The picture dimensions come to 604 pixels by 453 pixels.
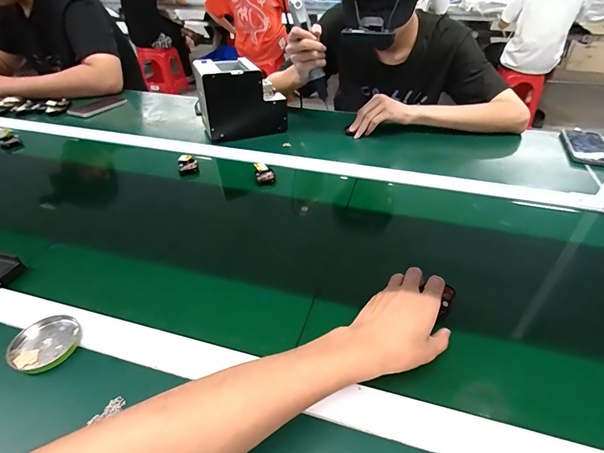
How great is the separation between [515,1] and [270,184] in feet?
7.990

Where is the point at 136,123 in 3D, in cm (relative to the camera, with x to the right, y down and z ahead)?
(-47.2, -29.6, 101.9)

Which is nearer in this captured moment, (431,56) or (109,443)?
(109,443)

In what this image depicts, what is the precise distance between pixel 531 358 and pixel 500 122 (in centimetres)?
60.2

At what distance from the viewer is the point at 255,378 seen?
0.862ft

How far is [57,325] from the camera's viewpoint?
0.408m

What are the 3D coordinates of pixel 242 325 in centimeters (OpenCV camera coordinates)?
(-7.3, 12.3, 43.7)

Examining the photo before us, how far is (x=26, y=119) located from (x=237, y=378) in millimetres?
981

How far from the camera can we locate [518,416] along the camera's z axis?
32.0cm

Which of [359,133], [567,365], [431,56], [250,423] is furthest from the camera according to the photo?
[431,56]

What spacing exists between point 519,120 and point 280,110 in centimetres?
54.5

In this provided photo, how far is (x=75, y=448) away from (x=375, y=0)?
79.7cm

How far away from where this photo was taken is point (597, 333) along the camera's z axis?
17.22 inches

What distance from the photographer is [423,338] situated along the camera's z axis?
338 mm

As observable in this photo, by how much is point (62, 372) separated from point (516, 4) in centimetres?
283.5

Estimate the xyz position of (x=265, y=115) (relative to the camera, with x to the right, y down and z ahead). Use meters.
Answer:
(-0.081, -0.254, 0.801)

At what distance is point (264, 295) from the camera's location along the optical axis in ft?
1.457

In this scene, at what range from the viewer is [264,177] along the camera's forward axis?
66.4cm

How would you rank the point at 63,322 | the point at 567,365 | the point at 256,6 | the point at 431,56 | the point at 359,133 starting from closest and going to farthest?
1. the point at 567,365
2. the point at 63,322
3. the point at 359,133
4. the point at 431,56
5. the point at 256,6

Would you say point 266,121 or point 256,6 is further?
point 256,6

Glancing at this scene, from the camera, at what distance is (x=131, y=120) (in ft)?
3.302

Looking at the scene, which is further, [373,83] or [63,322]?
[373,83]

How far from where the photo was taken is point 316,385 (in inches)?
10.89
